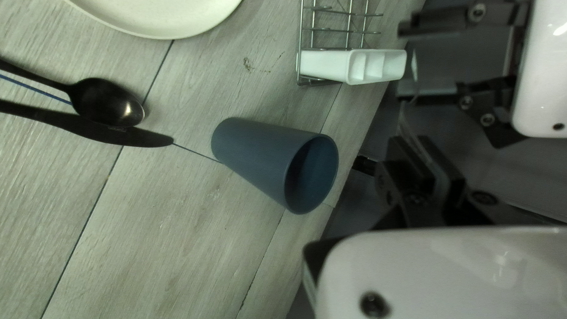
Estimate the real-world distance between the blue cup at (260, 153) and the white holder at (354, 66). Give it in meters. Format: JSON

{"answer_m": 0.185}

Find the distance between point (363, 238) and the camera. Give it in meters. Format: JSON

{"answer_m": 0.082}

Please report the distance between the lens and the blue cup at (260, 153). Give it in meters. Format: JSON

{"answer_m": 0.322}

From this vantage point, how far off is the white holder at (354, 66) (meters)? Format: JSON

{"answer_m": 0.410}

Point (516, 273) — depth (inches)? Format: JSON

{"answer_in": 2.8}

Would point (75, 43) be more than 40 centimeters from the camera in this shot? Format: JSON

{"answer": false}

